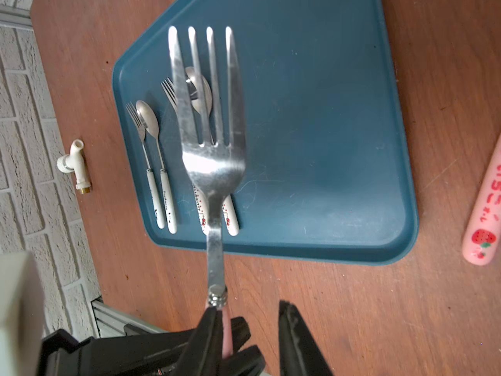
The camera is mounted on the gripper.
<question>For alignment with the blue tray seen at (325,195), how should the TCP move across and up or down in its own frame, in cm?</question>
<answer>It's 6.0 centimetres right and 2.6 centimetres down.</answer>
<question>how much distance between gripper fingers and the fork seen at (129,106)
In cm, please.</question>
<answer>Distance is 37.9 centimetres.</answer>
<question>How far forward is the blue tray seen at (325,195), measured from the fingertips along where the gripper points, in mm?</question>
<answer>Still 128 millimetres.</answer>
